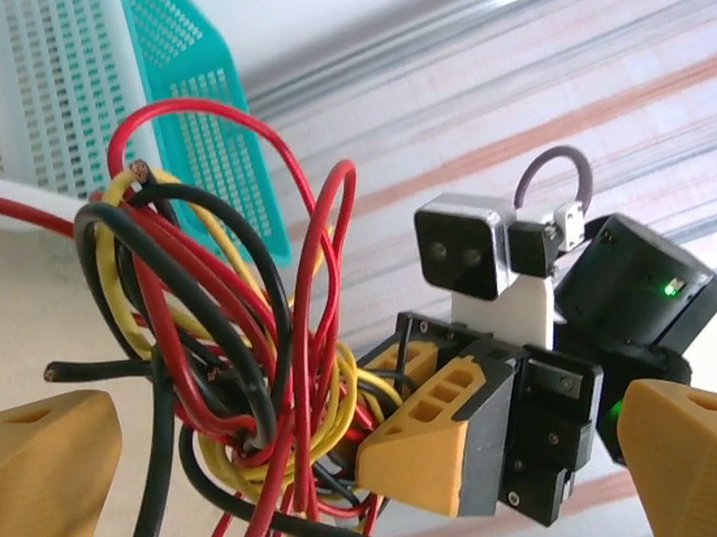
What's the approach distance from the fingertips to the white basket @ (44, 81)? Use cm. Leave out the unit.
35.4
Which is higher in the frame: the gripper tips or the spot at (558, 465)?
the gripper tips
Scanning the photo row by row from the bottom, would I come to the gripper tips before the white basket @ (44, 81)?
yes
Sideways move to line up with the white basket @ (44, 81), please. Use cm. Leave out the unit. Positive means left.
26.4
